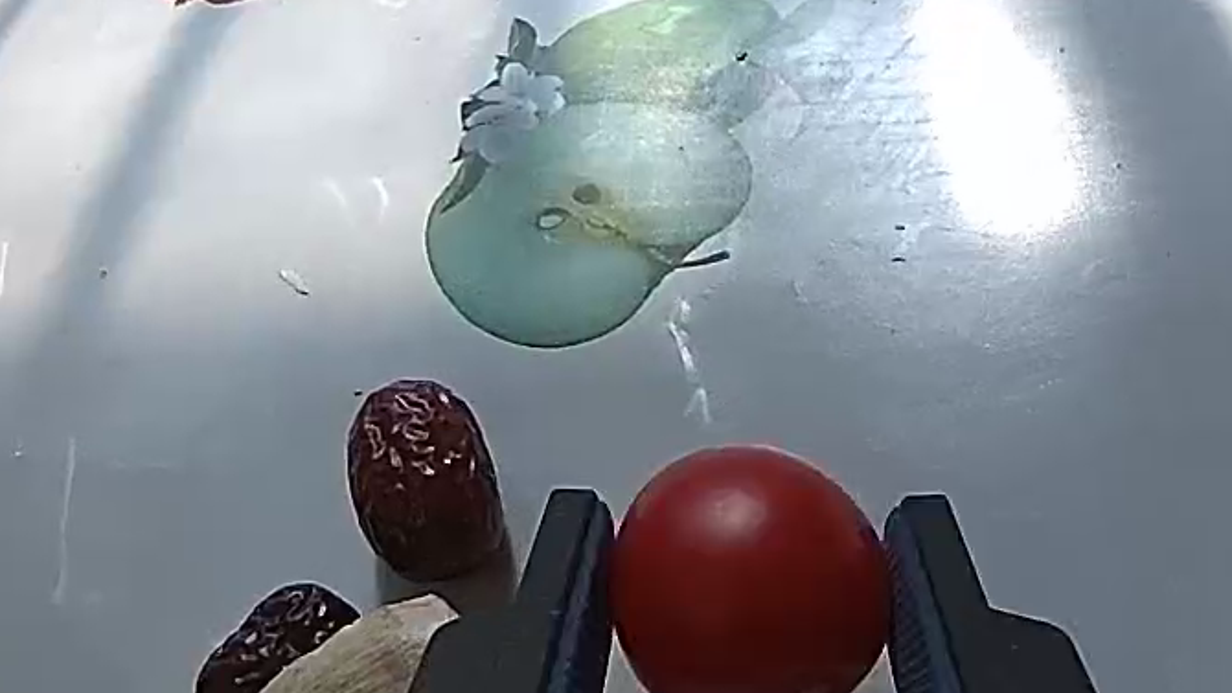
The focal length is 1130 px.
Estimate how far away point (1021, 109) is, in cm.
19.3
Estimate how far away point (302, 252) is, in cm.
21.1
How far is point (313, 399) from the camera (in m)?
0.185
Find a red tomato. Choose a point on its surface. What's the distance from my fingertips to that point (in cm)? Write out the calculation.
Where the fingertips would meet: at (745, 540), depth ≈ 12.9 cm
Red tomato: at (749, 581), depth ≈ 10.5 cm
Ahead = object depth − fingertip depth = 10.5 − 12.9 = -2.4 cm
Right of the fingertips ≈ 0.0 cm
Down from the fingertips ≈ -0.3 cm
Straight-line distance = √(ahead² + right² + down²) = √((-2.4)² + 0.0² + (-0.3)²) = 2.4 cm
